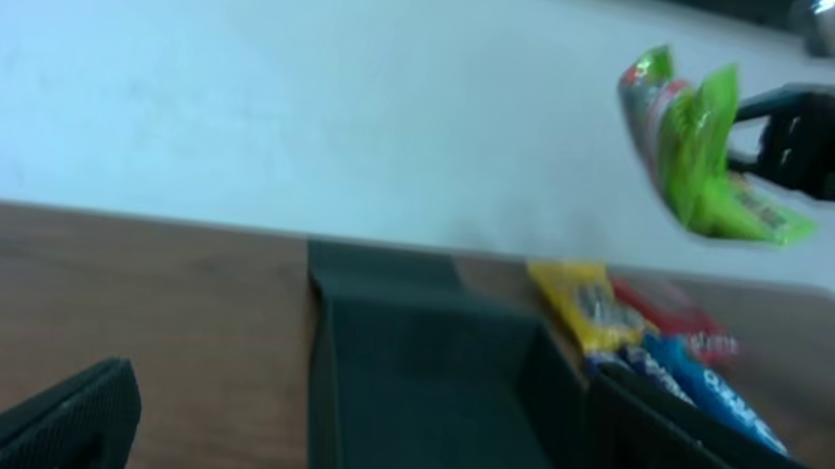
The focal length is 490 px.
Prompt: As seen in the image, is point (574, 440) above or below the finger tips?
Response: below

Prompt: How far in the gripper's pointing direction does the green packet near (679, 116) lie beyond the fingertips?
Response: about 242 millimeters

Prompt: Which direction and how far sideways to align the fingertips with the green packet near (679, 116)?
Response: right 210 millimeters

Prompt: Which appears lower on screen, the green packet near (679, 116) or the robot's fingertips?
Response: the robot's fingertips

